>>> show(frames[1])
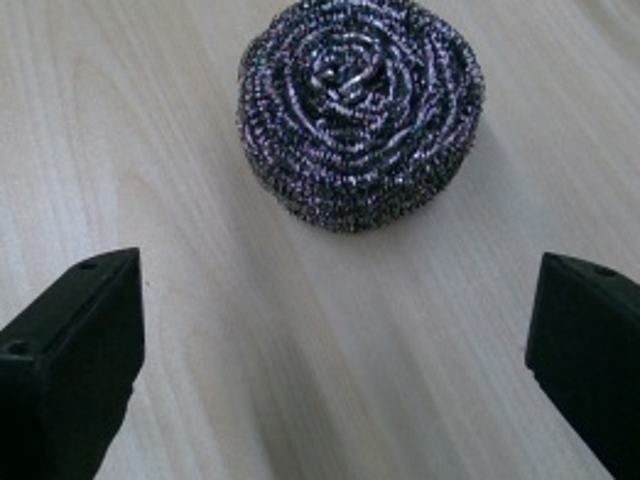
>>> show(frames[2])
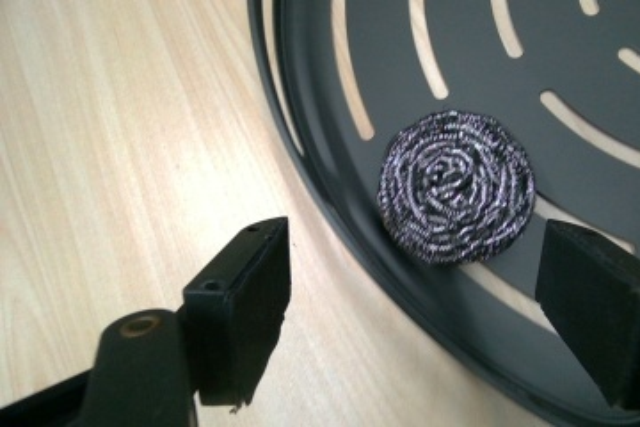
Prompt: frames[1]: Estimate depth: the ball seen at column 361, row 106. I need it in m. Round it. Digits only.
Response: 0.12

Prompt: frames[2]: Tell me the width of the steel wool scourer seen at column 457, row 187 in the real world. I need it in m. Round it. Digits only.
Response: 0.06

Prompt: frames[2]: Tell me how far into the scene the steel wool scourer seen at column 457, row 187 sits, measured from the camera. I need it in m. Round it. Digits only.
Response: 0.14

